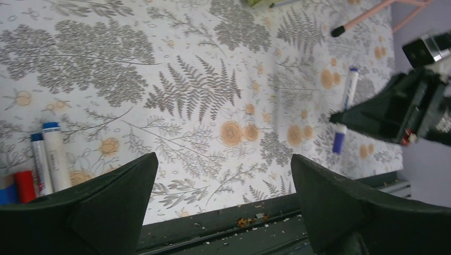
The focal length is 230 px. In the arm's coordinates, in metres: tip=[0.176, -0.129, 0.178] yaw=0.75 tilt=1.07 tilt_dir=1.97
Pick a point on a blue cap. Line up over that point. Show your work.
Blue cap: pixel (36, 136)
Going straight down, the gripper lands at: (152, 154)
Gap right in the picture ≈ -0.117 m
Gap up in the picture ≈ 0.018 m
Picture right, in the arm's axes = (cos(yaw), sin(yaw)) = (cos(0.75), sin(0.75)) = (0.732, 0.682)
Picture up, in the arm's axes = (-sin(yaw), cos(yaw)) = (-0.682, 0.732)
Move = gap right · picture right + gap up · picture up = -0.117 · (0.732, 0.682) + 0.018 · (-0.682, 0.732) = (-0.098, -0.067) m
Goal = tip + move = (0.176, -0.129) + (-0.098, -0.067) = (0.078, -0.196) m
Length of the move = √((-0.098)² + (-0.067)²) = 0.119 m
Already lined up (within 0.02 m)? 0.119 ≥ 0.02, so no
